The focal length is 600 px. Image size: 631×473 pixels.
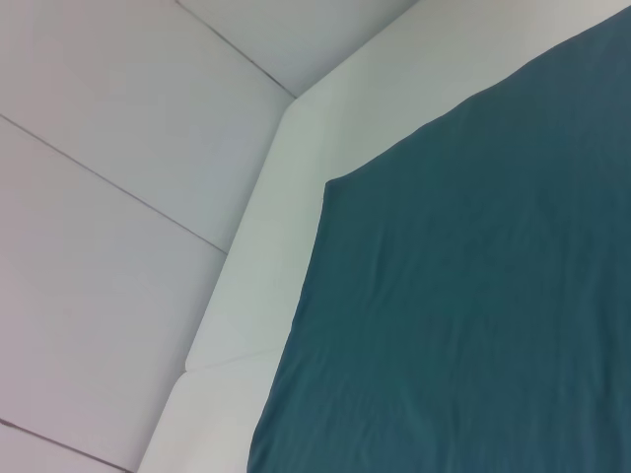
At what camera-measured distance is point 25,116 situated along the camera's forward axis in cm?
90.5

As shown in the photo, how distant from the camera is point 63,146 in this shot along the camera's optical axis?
92.7 centimetres

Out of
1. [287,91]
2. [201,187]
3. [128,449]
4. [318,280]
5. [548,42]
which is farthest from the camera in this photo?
[287,91]

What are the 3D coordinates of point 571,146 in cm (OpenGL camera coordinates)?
(20.8, 7.7, -50.3)

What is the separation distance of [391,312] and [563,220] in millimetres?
183

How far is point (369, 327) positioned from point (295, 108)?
0.679 metres

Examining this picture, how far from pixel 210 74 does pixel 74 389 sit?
60.2 cm

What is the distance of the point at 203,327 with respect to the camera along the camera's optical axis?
3.101 ft

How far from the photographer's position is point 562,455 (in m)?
0.362

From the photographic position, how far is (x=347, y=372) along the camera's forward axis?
0.578m

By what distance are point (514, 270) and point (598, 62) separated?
21.1 cm

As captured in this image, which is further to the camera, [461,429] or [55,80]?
[55,80]

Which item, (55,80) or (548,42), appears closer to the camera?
(548,42)

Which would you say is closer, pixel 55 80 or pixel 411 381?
pixel 411 381

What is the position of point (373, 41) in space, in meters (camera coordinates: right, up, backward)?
(0.088, 0.336, -1.021)

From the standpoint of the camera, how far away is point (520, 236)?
1.614 ft

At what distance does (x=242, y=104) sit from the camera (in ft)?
3.762

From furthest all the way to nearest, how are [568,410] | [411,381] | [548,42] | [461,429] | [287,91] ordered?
[287,91]
[548,42]
[411,381]
[461,429]
[568,410]

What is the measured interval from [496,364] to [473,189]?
0.196 metres

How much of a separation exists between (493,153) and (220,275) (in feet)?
1.840

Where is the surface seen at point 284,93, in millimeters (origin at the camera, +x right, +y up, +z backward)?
(-75, 296, -1214)

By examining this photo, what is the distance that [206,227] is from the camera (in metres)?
1.036

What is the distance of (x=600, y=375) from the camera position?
370 millimetres
